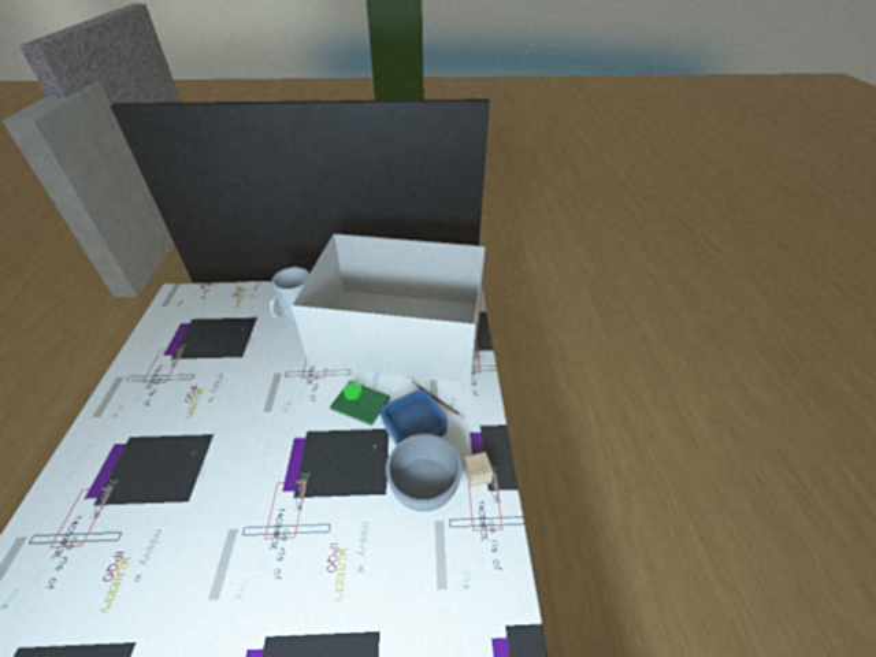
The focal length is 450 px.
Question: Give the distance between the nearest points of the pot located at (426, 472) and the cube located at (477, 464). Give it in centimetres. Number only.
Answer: 1.3

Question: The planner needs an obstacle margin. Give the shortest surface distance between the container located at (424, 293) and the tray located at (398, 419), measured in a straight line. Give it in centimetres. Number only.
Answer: 4.5

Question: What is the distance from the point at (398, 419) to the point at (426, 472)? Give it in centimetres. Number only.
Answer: 11.7

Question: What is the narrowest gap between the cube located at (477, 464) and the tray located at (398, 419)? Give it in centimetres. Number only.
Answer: 7.0

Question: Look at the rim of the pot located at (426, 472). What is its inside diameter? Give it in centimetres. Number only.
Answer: 10.5

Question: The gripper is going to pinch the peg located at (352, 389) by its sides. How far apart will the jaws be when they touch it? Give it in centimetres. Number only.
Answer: 3.4

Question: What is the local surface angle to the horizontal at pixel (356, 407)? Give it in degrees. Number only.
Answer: 1

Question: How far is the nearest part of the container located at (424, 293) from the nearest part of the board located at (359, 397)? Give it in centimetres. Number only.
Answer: 3.4

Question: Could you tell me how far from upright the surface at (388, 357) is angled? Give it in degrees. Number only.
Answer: 0

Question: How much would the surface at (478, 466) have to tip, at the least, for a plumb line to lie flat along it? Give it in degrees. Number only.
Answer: 89

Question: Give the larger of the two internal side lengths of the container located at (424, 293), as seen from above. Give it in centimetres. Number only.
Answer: 32.4

